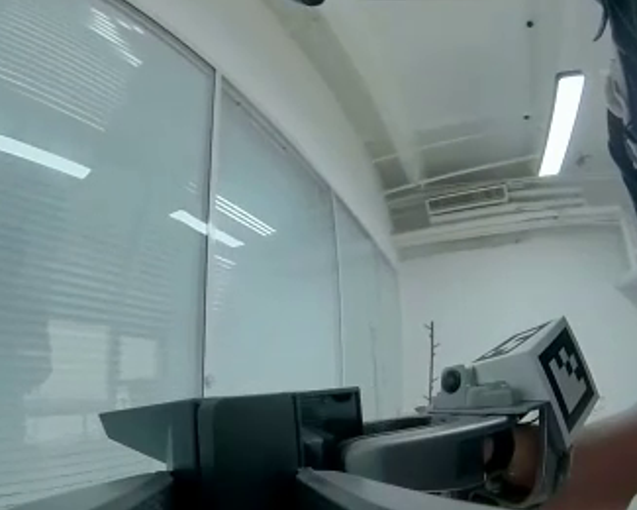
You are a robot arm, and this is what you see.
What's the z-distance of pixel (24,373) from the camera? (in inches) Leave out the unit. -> 13.0
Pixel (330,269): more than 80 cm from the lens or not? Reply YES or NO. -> YES
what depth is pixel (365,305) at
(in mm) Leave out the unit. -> 2220
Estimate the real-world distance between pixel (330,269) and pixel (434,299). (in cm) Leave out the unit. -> 214.8
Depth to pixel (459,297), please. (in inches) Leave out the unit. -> 132.2
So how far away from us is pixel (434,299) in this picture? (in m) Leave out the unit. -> 3.429
